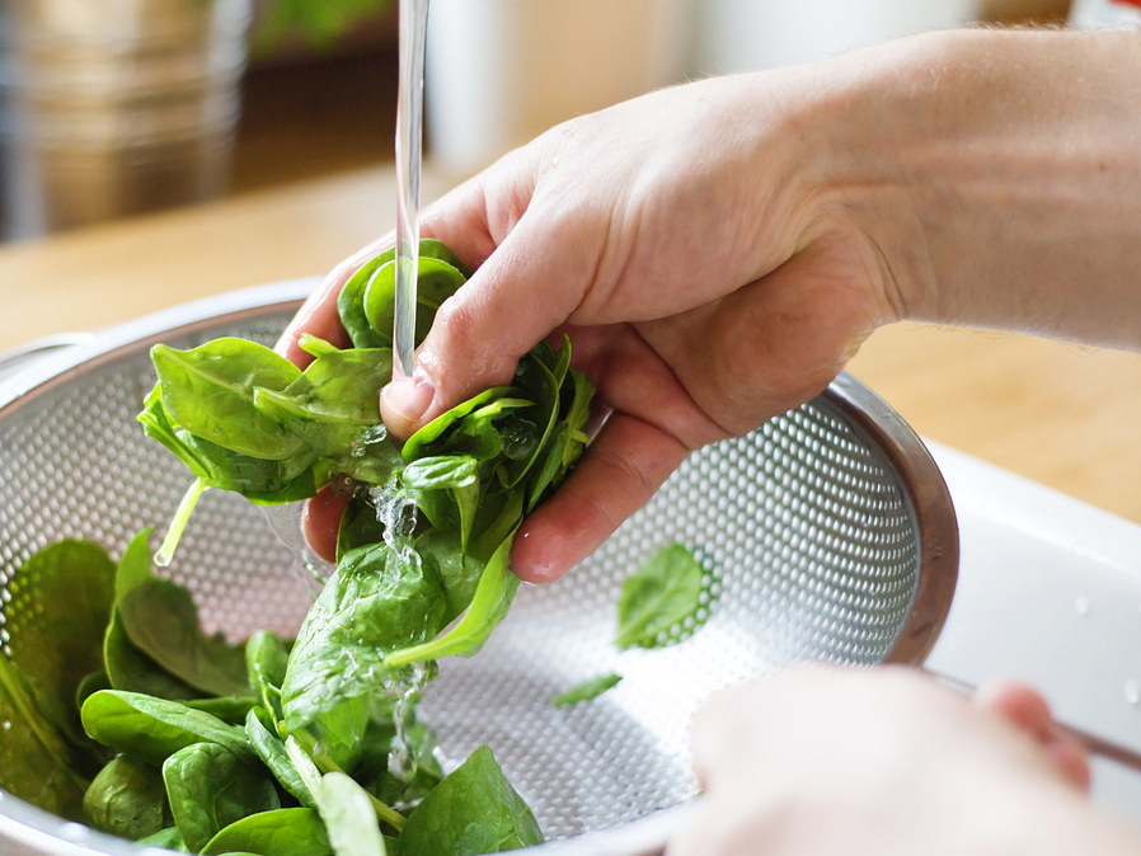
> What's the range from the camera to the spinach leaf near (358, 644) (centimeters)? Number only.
48.3
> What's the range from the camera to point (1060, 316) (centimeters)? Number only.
52.4
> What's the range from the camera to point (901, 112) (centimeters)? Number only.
50.6
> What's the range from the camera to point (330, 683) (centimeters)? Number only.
47.4
